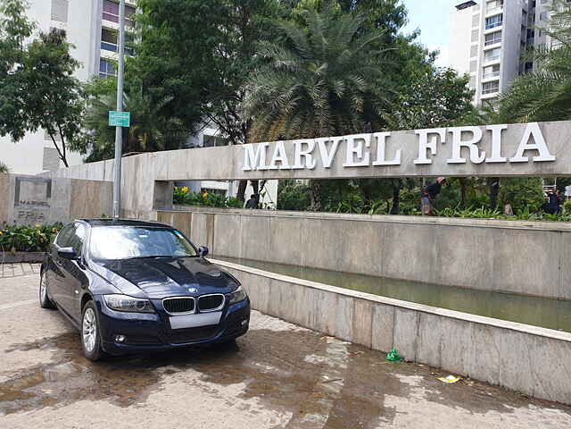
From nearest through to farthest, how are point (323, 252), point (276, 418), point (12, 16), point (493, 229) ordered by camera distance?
1. point (276, 418)
2. point (493, 229)
3. point (323, 252)
4. point (12, 16)

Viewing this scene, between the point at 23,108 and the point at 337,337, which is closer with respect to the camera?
the point at 337,337

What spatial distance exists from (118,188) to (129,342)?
10418mm

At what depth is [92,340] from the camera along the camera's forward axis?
5.23 metres

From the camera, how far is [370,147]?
973cm

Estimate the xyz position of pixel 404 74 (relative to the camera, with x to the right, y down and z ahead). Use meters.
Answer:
(5.19, -6.08, 20.98)

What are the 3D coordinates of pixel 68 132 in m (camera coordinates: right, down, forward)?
(-12.00, -4.51, 26.59)

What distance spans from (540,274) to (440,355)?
3.18m

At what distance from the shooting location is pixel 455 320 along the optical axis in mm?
5406

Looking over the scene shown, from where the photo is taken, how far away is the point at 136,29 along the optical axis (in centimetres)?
2325

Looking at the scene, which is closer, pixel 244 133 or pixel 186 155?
pixel 186 155

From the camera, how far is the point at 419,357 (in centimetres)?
571

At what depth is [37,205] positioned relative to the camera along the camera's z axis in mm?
14281

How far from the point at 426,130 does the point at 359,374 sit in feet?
17.4

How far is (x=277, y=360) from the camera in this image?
18.5ft

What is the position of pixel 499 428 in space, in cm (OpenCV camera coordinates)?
(181, 181, 409)

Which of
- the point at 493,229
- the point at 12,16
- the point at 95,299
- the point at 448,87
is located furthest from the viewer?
the point at 12,16

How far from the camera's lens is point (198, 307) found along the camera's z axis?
16.9ft

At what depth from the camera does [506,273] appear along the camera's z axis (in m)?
7.95

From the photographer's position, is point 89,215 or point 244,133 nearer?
point 89,215

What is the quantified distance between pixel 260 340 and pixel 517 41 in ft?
234

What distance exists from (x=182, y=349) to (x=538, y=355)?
3888 millimetres

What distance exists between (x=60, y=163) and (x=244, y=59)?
2389 cm
